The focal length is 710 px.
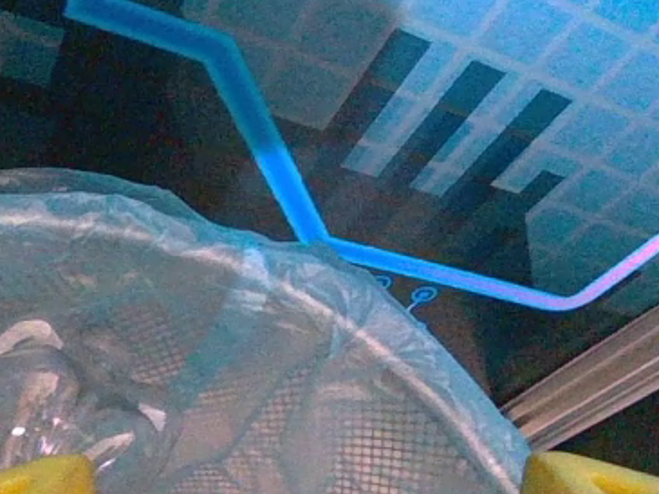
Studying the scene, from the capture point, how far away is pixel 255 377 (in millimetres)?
208

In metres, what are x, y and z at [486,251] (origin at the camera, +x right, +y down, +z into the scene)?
(0.097, 0.002, 0.447)

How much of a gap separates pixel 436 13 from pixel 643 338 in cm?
33.3

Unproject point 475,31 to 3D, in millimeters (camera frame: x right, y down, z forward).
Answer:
(65, -96, 314)

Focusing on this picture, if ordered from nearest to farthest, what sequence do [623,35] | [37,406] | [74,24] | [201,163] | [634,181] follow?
[37,406] < [74,24] < [623,35] < [201,163] < [634,181]

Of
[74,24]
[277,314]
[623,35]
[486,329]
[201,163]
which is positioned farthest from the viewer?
[486,329]

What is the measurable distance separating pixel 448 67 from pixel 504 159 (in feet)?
0.248

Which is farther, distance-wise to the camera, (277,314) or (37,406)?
(277,314)

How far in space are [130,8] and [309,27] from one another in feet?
0.246

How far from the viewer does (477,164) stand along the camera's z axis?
1.258 ft

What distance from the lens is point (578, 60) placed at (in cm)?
33.3

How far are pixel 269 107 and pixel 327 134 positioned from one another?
0.035 metres

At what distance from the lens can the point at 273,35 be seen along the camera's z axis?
0.992 feet

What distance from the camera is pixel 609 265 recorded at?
0.474 meters

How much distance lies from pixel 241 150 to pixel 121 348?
170 millimetres

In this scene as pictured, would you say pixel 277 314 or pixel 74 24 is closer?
pixel 277 314

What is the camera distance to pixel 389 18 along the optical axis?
30.3cm

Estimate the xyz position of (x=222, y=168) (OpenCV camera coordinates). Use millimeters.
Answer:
(-55, -41, 361)

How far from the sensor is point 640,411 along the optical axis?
556 millimetres

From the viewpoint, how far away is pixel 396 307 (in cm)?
21.0

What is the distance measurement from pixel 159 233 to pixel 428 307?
329 mm

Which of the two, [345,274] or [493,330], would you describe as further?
[493,330]

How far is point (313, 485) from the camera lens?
0.713ft
